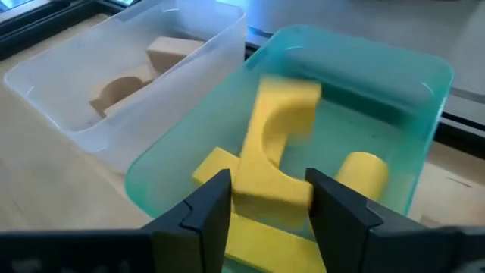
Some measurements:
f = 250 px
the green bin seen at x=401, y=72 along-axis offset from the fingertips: 3.7 in
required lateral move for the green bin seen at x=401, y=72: Right
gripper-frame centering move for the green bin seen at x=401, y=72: Right 4.1 in / up 1.5 in
